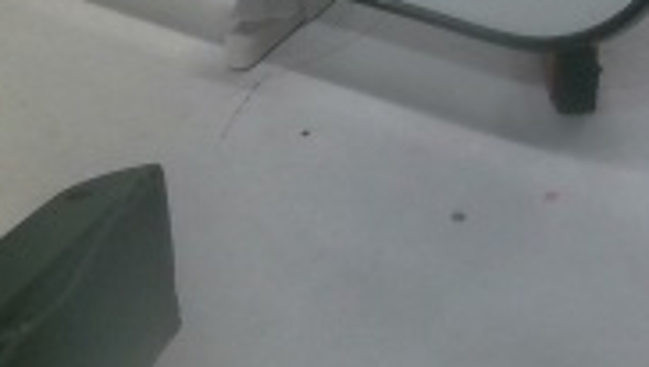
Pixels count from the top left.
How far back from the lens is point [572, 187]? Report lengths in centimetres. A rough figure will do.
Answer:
Approximately 17 cm
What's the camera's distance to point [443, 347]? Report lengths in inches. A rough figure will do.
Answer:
Approximately 6 in
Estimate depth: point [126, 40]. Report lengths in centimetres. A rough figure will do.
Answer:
Approximately 23 cm
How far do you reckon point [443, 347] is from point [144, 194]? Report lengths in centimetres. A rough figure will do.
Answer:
Approximately 8 cm
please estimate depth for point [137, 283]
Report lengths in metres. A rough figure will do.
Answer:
Approximately 0.09 m
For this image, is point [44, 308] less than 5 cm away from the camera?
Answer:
No
